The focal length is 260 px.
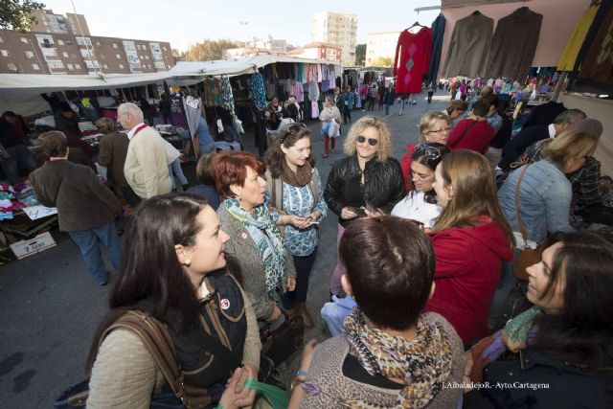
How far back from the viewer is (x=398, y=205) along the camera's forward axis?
2385 millimetres

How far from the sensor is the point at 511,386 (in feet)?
3.79

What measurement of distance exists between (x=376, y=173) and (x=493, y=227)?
127 centimetres

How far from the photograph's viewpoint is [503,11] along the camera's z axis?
3682mm

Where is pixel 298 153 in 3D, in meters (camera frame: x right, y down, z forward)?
(-0.08, -0.49, 2.47)

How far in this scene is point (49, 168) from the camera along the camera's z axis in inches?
122

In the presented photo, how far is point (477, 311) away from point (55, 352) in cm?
414

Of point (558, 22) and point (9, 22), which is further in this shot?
point (9, 22)

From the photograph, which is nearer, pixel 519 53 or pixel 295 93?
pixel 519 53

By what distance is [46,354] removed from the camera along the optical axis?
9.20 ft

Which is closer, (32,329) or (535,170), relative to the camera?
(535,170)

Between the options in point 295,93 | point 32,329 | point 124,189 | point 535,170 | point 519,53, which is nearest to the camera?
point 535,170

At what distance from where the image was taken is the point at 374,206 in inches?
104

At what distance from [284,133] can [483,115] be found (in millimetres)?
3324

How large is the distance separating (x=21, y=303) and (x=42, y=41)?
6538cm

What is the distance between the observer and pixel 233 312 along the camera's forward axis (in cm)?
140

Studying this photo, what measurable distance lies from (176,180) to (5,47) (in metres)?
58.2

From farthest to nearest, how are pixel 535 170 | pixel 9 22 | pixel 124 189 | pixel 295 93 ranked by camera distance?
pixel 9 22 → pixel 295 93 → pixel 124 189 → pixel 535 170

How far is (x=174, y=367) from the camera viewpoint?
1.11 meters

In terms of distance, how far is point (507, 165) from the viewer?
4.61 meters

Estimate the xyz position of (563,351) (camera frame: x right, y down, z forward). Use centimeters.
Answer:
(104, 59, 103)

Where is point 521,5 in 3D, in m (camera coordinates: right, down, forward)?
(2.99, -2.77, 3.55)

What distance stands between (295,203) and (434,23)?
3.76 metres
